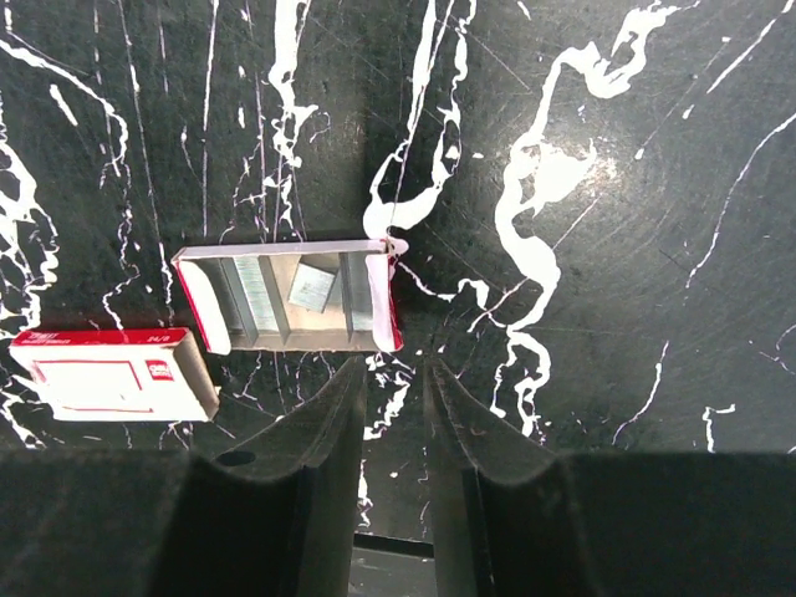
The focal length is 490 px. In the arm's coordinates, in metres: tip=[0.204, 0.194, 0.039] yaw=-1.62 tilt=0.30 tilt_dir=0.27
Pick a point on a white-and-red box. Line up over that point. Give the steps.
White-and-red box: at (128, 373)
Going straight down, the gripper lands at: (398, 336)
Offset right in the picture ≈ -0.101 m
Offset up in the picture ≈ -0.024 m
Picture right, in the arm's axes = (cos(yaw), sin(yaw)) = (cos(-1.62), sin(-1.62)) = (-0.049, -0.999)
Picture up, in the arm's axes = (-sin(yaw), cos(yaw)) = (0.999, -0.049)
Move = offset right · picture right + offset up · picture up = -0.101 · (-0.049, -0.999) + (-0.024) · (0.999, -0.049) = (-0.019, 0.102) m
Goal = tip + move = (0.204, 0.194) + (-0.019, 0.102) = (0.185, 0.296) m
Distance to move = √((-0.019)² + 0.102²) = 0.104 m
Lined up before moving (within 0.02 m)? 0.104 ≥ 0.02, so no
